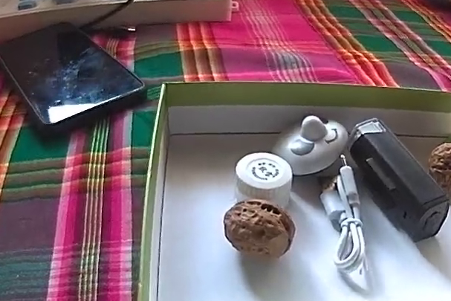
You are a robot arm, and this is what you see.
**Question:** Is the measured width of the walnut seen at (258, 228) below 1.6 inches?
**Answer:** Yep.

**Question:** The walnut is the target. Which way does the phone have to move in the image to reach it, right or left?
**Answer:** Right.

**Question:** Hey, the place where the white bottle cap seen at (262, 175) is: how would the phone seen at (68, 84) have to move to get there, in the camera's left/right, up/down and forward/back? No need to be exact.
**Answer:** Right: 5 inches, down: 3 inches, back: 2 inches.

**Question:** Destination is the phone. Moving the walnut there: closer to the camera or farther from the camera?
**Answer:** Farther.

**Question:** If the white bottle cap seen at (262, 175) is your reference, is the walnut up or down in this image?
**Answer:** Down.

